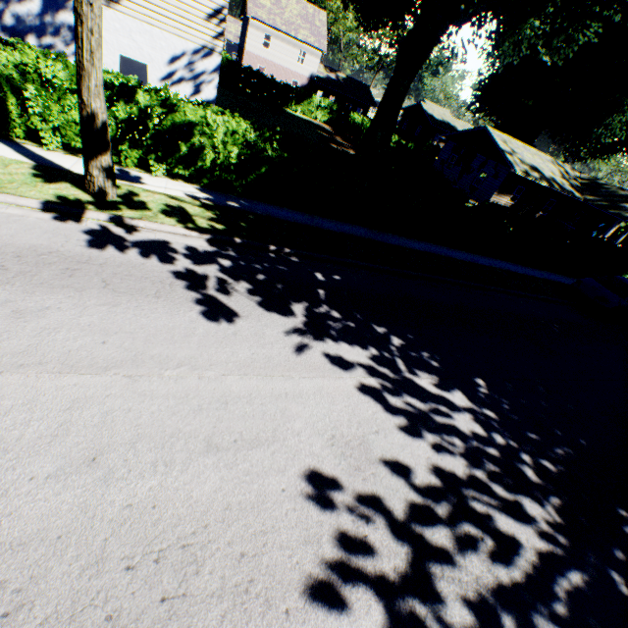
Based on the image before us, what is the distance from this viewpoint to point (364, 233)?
12.2 meters

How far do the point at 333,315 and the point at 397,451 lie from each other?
329 cm

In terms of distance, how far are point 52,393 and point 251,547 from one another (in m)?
3.03

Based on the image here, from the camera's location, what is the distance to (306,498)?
13.0ft

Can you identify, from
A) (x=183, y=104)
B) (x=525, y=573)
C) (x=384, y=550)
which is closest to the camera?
(x=384, y=550)

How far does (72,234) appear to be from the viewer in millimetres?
6375

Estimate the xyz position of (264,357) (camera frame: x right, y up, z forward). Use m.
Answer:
(-0.88, -0.77, 5.55)

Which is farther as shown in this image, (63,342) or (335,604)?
(63,342)

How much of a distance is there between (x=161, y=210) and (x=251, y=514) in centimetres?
745

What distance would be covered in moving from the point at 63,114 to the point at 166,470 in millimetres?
9887

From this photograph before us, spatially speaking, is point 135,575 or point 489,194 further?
point 489,194

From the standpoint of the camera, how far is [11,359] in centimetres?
404

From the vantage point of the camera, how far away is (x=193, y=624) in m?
2.81

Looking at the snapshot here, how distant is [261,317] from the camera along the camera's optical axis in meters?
6.37

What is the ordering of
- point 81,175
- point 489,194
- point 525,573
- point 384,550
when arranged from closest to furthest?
point 384,550 → point 525,573 → point 81,175 → point 489,194

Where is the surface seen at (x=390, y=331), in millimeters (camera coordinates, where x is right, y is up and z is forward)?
(1842, -416, 7605)

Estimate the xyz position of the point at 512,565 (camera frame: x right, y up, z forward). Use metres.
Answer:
(2.65, -3.35, 4.18)

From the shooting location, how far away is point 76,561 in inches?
113

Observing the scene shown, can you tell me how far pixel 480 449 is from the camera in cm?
560

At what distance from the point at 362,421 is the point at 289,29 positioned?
2138 inches

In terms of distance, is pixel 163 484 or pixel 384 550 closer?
pixel 163 484

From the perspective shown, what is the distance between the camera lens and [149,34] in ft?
32.6

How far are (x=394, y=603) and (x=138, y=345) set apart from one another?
185 inches
